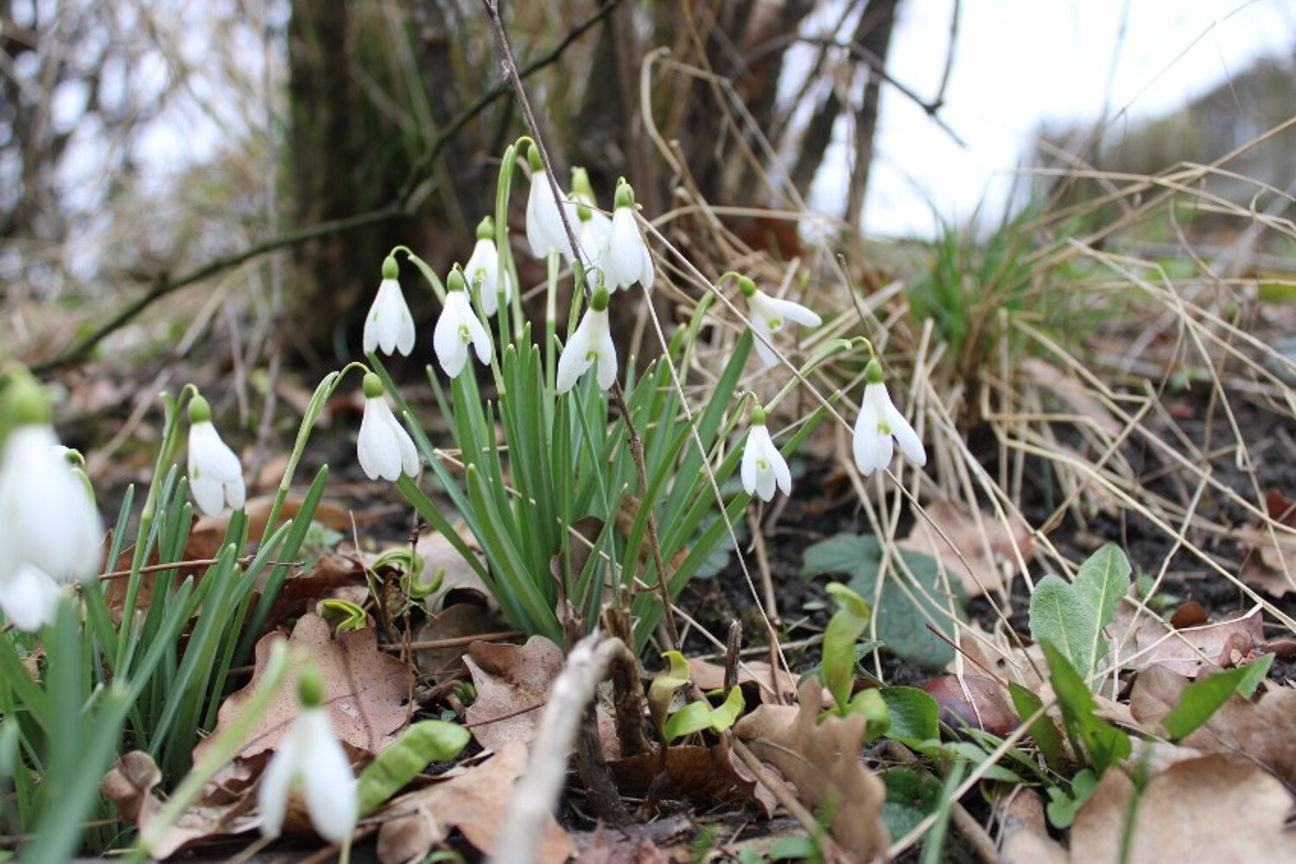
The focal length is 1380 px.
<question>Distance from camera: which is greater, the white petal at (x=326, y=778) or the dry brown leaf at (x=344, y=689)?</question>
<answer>The dry brown leaf.</answer>
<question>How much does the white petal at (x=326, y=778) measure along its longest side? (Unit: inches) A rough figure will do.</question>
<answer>1 inch.</answer>
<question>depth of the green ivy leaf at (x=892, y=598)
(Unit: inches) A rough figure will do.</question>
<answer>17 inches.</answer>
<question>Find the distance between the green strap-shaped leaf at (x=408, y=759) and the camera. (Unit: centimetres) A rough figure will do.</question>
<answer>29 centimetres.</answer>
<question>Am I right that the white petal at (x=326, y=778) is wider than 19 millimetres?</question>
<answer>No.</answer>
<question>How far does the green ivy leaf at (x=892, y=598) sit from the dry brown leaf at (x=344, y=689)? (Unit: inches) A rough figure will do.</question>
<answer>7 inches.</answer>
